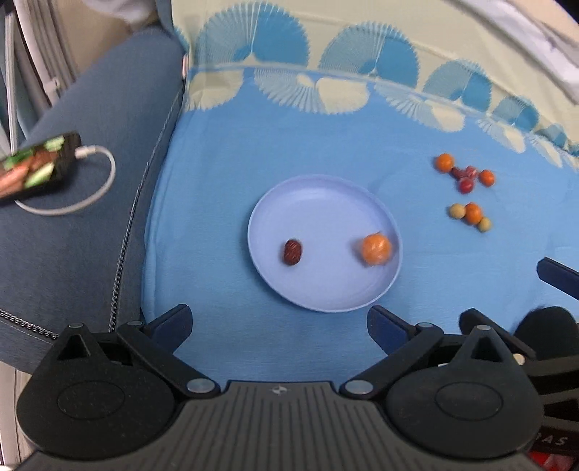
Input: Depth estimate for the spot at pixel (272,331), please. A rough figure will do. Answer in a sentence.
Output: The distance from the camera to the spot at pixel (272,331) comes out to 29 cm.
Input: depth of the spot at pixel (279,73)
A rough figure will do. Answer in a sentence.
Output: In this image, the depth of the spot at pixel (279,73) is roughly 56 cm.
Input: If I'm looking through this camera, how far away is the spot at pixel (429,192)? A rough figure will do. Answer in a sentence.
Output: In camera coordinates, the spot at pixel (429,192) has a depth of 42 cm.
